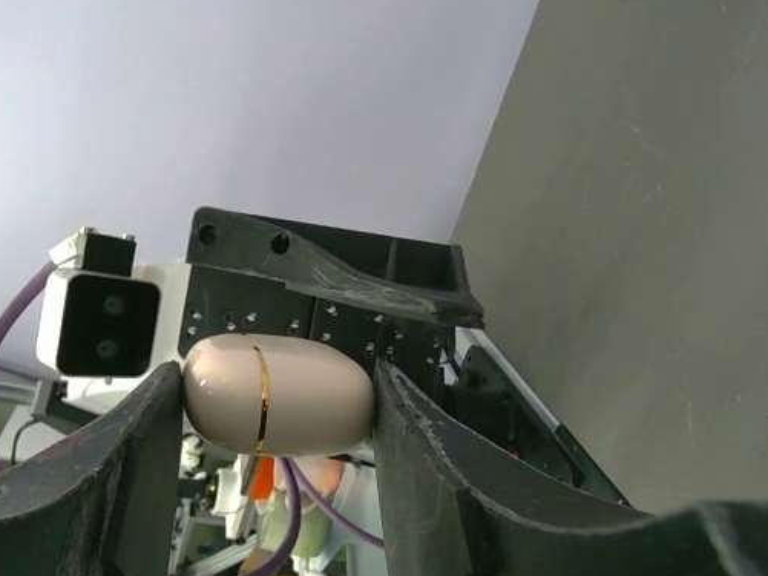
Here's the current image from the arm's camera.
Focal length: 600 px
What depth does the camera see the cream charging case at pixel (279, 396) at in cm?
13 cm
